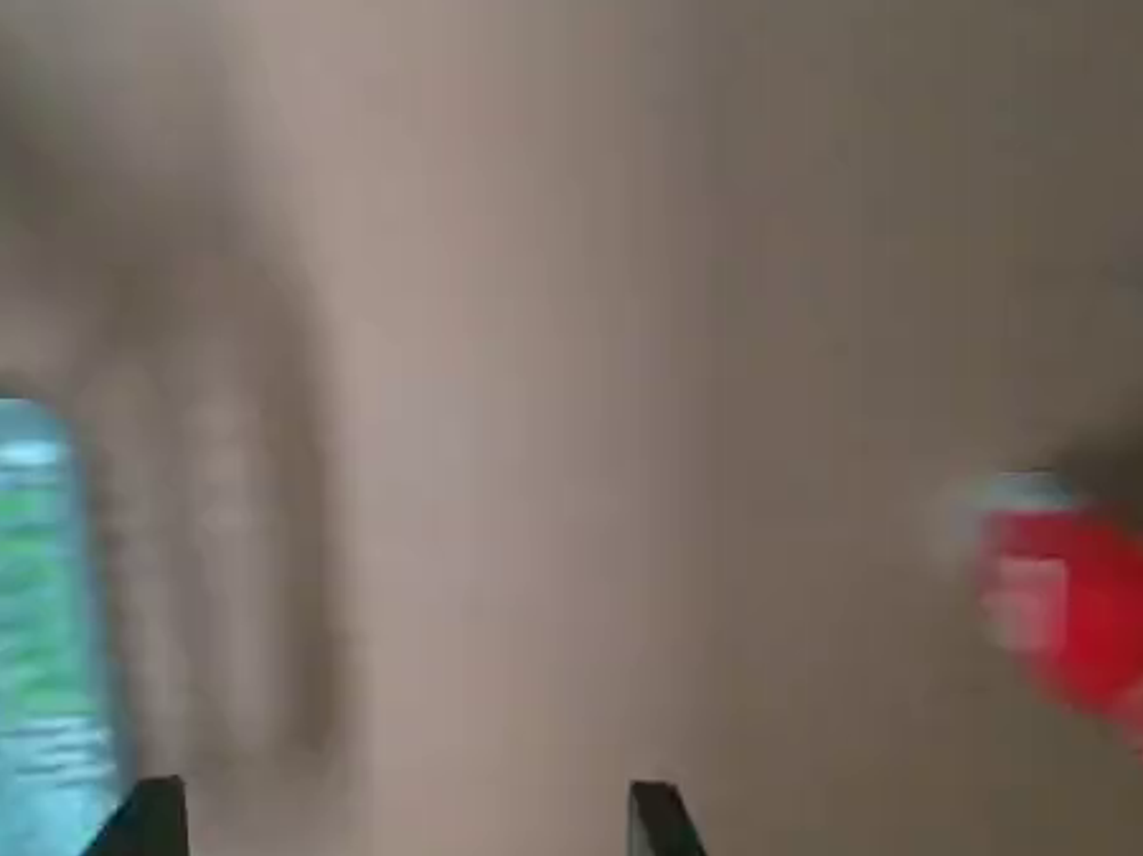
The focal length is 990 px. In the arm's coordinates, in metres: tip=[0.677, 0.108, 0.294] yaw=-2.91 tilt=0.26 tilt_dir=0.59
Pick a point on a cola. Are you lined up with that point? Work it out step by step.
Cola: pixel (1111, 626)
Where the gripper would land: (606, 457)
Offset right in the image ≈ 0.152 m
Offset up in the image ≈ -0.014 m
Image right, in the arm's axes = (cos(yaw), sin(yaw)) = (cos(-2.91), sin(-2.91)) = (-0.973, -0.230)
Image up, in the arm's axes = (-sin(yaw), cos(yaw)) = (0.230, -0.973)
Move = offset right × image right + offset up × image up = 0.152 × (-0.973, -0.230) + (-0.014) × (0.230, -0.973) = (-0.151, -0.021) m
Goal = tip + move = (0.677, 0.108) + (-0.151, -0.021) = (0.526, 0.087) m
Length of the move = √((-0.151)² + (-0.021)²) = 0.152 m
Lined up (within 0.02 m)? 0.152 ≥ 0.02, so no
